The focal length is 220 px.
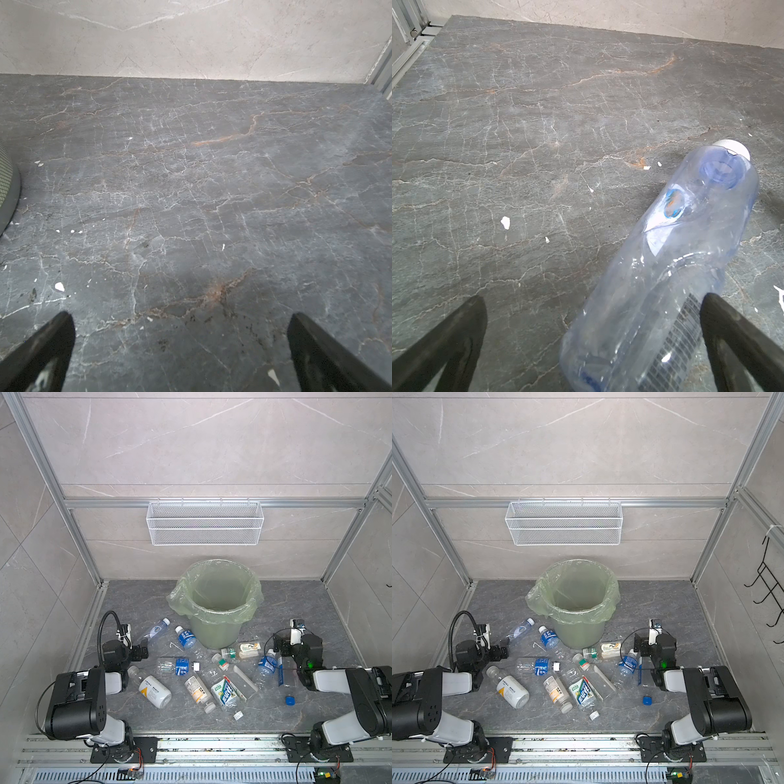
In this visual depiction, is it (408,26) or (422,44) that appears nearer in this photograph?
(422,44)

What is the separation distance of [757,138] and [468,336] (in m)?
0.301

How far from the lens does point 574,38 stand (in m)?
0.326

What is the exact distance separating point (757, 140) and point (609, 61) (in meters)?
0.206

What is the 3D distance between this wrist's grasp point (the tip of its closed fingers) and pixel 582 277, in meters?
0.056

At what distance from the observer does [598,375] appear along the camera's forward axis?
8.8 centimetres

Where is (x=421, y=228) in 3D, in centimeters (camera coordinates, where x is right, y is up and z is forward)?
(-11.9, -2.1, 16.3)

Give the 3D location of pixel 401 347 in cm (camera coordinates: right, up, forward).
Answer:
(-10.3, -7.8, 12.8)

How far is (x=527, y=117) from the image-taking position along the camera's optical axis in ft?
0.752

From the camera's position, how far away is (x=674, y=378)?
9.2 cm

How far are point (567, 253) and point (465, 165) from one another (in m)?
0.117

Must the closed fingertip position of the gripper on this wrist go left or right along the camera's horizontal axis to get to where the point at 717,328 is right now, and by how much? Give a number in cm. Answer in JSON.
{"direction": "right", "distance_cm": 4.7}

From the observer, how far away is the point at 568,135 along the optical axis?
0.220 metres

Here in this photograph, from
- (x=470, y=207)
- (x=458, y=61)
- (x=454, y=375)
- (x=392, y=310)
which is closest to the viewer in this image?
(x=454, y=375)

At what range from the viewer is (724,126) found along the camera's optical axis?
0.244 m

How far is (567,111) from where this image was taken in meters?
0.238

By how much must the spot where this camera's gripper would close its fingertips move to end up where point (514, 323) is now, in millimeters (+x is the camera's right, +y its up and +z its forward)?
(-46, -25, 40)

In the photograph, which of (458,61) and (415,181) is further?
(458,61)

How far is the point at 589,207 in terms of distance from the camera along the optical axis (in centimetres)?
18.0

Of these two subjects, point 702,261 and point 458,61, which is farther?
point 458,61

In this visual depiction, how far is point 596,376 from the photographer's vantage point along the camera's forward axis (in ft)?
0.288

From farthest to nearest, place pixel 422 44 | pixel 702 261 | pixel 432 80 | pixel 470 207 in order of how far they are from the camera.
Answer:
pixel 422 44 > pixel 432 80 > pixel 470 207 > pixel 702 261

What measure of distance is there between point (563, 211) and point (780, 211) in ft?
0.628

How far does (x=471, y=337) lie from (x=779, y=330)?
181 mm

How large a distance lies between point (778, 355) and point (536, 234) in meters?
0.139

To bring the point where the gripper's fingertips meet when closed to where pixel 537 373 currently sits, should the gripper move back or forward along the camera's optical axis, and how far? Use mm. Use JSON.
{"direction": "forward", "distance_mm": 29}

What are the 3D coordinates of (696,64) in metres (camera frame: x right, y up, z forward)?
(0.160, 0.182, 0.313)
